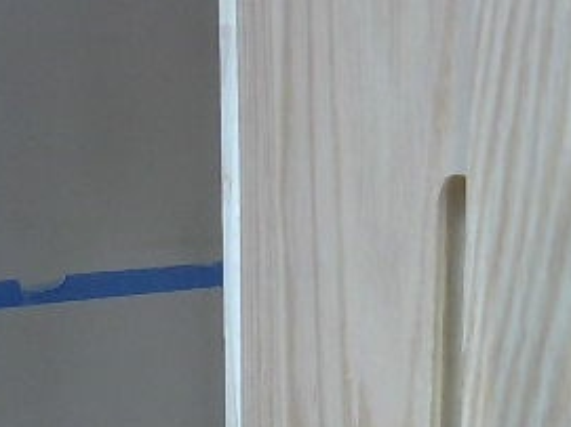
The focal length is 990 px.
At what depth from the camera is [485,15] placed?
210 mm

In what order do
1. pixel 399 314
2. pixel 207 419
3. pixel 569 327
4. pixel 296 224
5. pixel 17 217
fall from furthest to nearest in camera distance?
pixel 207 419 → pixel 17 217 → pixel 296 224 → pixel 399 314 → pixel 569 327

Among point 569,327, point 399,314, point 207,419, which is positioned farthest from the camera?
point 207,419

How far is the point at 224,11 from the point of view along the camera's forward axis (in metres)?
0.346

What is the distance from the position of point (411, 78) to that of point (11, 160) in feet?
0.495

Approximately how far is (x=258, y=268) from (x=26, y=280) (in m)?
0.079

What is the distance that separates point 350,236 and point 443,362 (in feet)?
0.161

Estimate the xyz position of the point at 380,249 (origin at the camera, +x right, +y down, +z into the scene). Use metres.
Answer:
(0.025, 0.009, 0.257)

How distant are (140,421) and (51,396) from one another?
0.113 ft

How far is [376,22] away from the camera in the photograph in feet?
0.824

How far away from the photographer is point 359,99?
0.860ft

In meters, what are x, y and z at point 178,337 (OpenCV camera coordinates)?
(-0.039, 0.046, 0.361)

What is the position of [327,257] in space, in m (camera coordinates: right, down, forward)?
(0.012, 0.013, 0.287)

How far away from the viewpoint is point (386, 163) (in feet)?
0.825

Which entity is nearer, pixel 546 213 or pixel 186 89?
pixel 546 213

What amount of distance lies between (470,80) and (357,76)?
5.2cm

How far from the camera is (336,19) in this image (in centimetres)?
27.1

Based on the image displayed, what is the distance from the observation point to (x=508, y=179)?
0.206 meters

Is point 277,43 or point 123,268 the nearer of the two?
point 277,43

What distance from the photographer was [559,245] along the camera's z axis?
193 mm

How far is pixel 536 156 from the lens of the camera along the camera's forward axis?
19.8 cm

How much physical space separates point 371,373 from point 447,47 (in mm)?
93

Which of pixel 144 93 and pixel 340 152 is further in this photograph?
pixel 144 93
